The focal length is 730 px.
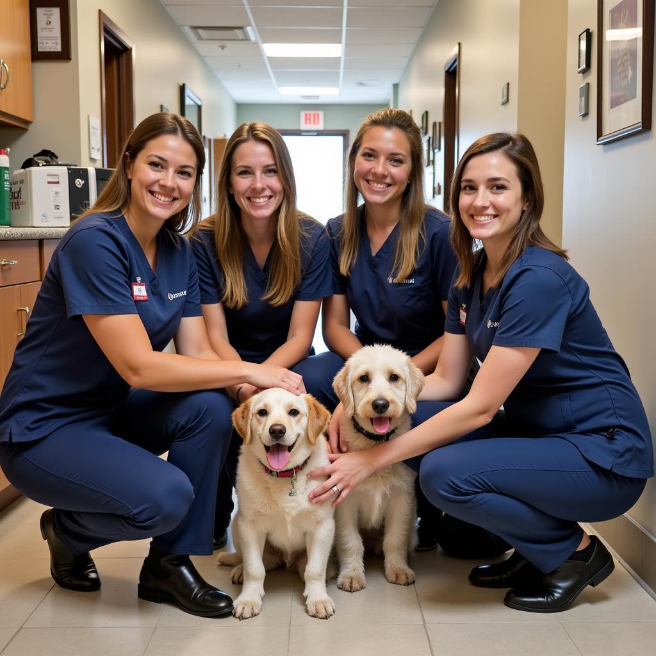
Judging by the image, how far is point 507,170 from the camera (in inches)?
72.7

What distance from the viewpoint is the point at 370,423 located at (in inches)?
75.7

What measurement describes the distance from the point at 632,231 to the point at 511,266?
1.58ft

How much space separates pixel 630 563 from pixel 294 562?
0.95 metres

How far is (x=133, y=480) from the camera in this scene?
171cm

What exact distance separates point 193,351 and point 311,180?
11701mm

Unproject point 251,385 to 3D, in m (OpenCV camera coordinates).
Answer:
(-0.22, 0.16, 2.05)

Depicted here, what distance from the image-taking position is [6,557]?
7.09 ft

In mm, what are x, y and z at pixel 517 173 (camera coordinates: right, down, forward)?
(482, -394, 1855)

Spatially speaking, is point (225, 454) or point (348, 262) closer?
point (225, 454)

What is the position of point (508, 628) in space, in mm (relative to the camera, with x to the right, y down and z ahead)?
(429, 716, 1734)

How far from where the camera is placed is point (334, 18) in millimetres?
6930

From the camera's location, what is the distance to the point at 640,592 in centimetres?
191

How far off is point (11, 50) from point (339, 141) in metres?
9.55

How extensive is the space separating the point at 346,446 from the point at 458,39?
4.36 m

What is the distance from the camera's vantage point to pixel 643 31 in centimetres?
193

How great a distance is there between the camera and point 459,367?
7.06 ft

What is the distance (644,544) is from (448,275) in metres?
0.97

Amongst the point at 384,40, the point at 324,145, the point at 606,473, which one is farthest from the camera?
the point at 324,145

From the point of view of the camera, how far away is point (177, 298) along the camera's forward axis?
6.70ft

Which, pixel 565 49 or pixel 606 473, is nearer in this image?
pixel 606 473

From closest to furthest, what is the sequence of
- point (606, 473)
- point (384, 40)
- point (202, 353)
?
point (606, 473) → point (202, 353) → point (384, 40)

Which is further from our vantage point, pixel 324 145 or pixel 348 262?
pixel 324 145
